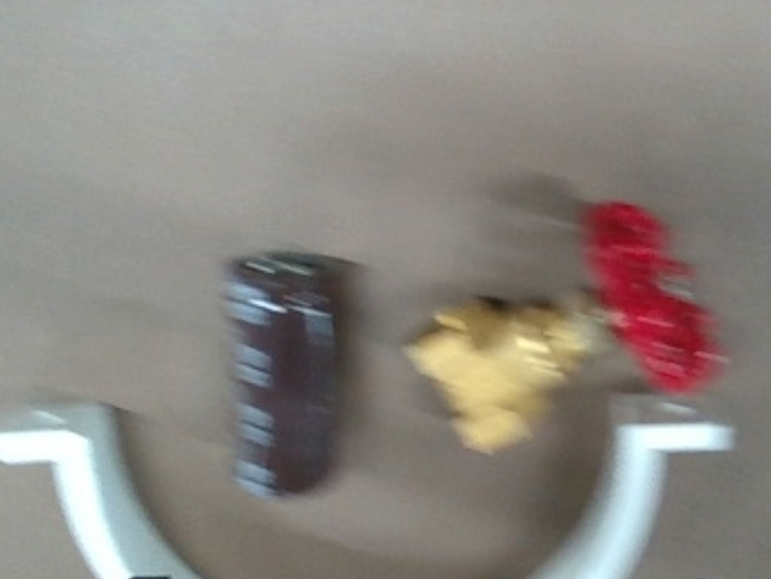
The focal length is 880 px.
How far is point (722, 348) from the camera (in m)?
0.252
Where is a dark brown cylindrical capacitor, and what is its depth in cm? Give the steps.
Pixel: (282, 298)
Edges: (286, 253), (286, 494)
Apparent size = 494 - 253 = 241 px
Real size ~ 6.5 cm
Depth = focal length * real size / apparent size = 880 * 6.5 / 241 = 23.7 cm
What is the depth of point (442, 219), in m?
0.241
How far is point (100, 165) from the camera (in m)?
0.237
